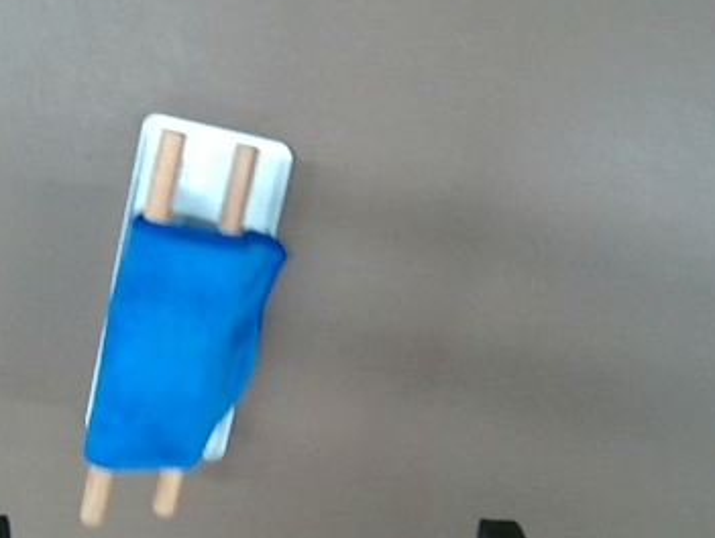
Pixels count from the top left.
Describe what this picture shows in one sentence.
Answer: A blue cloth is draped over two light wooden rods that lie along a silvery-white rectangular tray or plate, seen from above on a plain grey-brown surface.
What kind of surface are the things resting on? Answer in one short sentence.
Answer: They are on a plain, grey-brown surface.
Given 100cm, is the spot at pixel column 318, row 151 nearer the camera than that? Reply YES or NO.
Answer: YES
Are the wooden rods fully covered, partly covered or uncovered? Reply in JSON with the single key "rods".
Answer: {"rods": "partly covered"}
